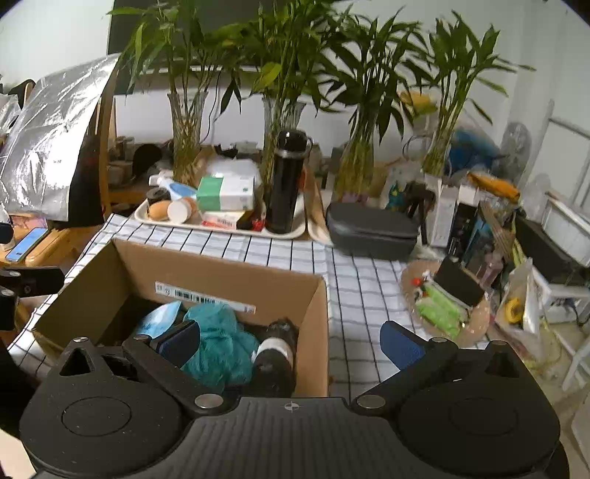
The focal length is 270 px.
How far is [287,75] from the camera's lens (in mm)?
523

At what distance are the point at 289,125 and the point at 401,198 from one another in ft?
1.173

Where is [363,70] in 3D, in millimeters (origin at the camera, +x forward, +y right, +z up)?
(592, 188, 490)

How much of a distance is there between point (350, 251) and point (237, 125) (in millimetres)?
864

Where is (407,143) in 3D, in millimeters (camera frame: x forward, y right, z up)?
(1080, 514, 501)

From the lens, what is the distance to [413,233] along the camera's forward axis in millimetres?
562

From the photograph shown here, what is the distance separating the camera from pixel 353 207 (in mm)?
647

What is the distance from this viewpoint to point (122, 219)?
599 mm

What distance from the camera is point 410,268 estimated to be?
56.6 centimetres

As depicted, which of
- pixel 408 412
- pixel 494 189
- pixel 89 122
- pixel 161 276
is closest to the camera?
pixel 408 412

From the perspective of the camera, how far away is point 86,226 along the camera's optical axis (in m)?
0.644

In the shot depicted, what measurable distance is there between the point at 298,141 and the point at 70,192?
604 millimetres

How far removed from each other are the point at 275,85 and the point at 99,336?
2.043 ft

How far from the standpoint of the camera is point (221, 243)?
58.5 cm

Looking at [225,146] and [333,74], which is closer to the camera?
[333,74]

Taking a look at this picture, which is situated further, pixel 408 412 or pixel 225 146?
pixel 225 146

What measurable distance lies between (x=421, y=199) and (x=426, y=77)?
344mm

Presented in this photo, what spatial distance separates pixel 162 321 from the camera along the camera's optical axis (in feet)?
0.952

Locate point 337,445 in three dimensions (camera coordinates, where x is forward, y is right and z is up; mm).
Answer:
(43, 9, -36)

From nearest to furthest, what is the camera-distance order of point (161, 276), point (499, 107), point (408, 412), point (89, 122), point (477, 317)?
1. point (408, 412)
2. point (161, 276)
3. point (477, 317)
4. point (89, 122)
5. point (499, 107)

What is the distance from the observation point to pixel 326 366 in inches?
7.48

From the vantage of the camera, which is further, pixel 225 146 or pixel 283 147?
pixel 225 146

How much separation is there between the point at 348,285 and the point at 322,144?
799 mm
